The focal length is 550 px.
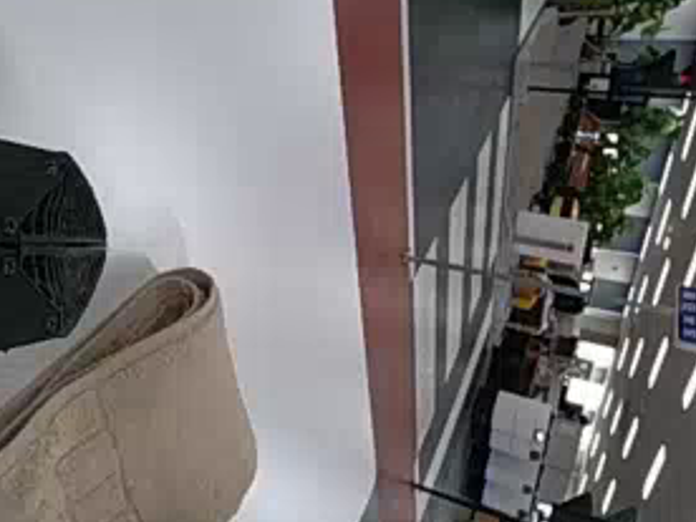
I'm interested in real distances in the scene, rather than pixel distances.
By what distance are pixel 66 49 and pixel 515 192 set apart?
8.043m

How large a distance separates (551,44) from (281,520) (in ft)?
28.153

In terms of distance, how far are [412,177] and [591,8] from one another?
226.95 inches

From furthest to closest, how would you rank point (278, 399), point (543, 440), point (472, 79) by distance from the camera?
point (543, 440), point (472, 79), point (278, 399)

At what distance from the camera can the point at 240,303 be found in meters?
0.444

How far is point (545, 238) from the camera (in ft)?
25.343

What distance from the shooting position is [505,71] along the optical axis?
19.265ft

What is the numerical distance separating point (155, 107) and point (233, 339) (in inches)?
8.14

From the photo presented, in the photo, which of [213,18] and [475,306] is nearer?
[213,18]

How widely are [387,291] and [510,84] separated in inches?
147.50

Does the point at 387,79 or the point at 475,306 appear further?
the point at 475,306

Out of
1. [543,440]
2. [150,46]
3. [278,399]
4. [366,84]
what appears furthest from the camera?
[543,440]

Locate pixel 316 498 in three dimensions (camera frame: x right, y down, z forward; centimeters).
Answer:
(-4.1, 29.5, 68.6)

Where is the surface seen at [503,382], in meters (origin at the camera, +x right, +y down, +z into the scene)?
(2.427, 1.922, 9.066)

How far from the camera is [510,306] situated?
920.6cm

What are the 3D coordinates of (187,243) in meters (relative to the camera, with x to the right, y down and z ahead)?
(-0.111, -0.012, 0.367)

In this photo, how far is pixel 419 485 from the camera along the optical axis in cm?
552.1

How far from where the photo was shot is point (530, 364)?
9287mm

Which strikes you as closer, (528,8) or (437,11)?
(437,11)

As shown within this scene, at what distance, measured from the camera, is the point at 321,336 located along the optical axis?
1.964ft

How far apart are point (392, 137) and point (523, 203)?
6.052 metres

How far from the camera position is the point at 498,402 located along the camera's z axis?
28.014 ft

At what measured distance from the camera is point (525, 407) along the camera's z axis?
842.3 cm
